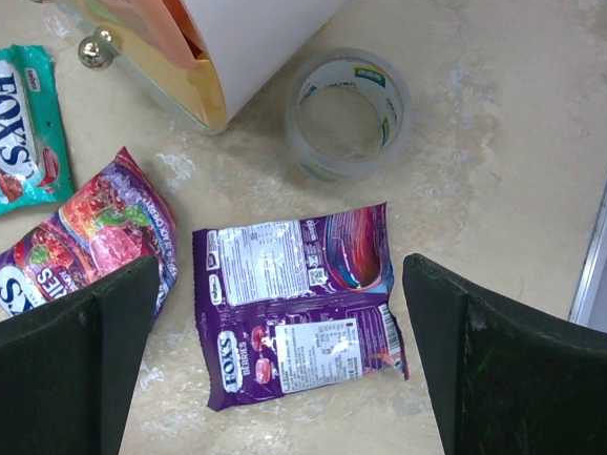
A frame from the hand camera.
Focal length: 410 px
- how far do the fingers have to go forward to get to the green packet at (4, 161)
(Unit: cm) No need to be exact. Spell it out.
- Fourteen centimetres
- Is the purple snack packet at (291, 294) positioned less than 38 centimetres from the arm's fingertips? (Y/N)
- Y
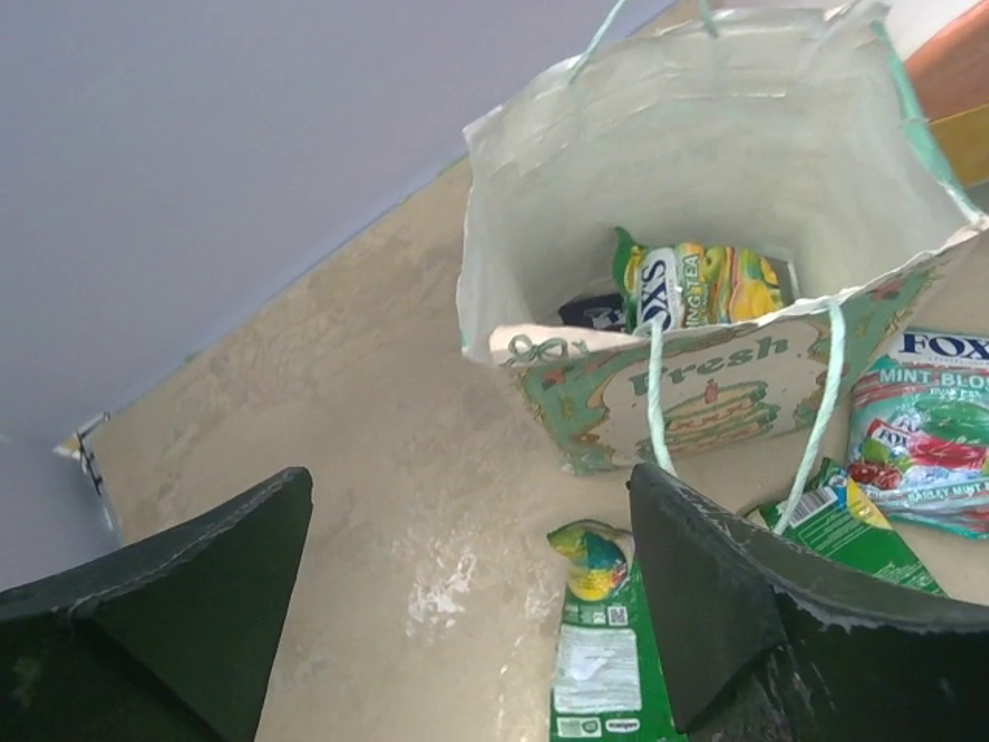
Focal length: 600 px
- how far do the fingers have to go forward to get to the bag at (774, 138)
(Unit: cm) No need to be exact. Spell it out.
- Twenty-five centimetres
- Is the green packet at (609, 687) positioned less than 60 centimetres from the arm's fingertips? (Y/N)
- Y
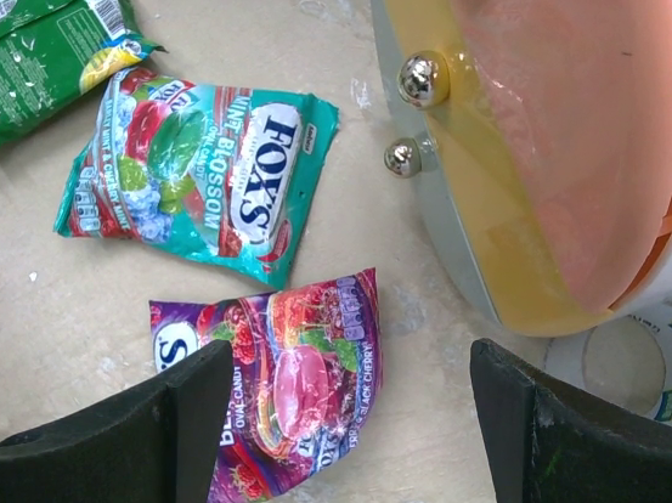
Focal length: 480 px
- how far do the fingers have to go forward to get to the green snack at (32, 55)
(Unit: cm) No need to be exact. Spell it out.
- Twenty-four centimetres
